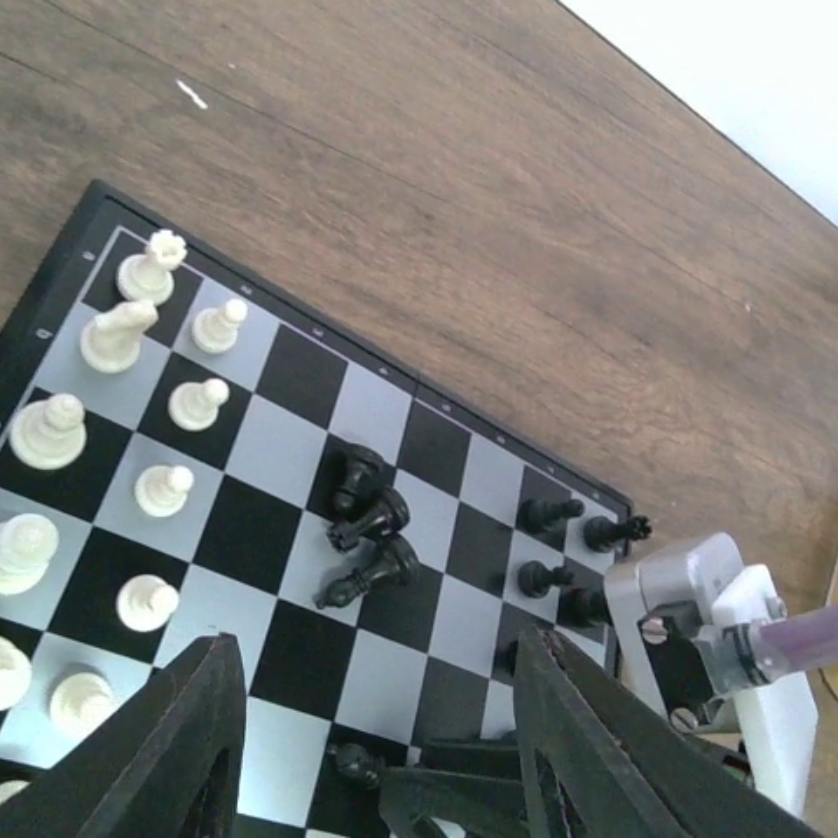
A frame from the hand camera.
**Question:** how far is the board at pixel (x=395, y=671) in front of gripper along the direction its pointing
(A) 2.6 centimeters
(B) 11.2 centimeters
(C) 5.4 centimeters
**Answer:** B

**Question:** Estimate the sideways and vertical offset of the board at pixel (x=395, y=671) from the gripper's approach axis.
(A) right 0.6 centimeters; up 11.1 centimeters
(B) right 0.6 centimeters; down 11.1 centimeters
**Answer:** B

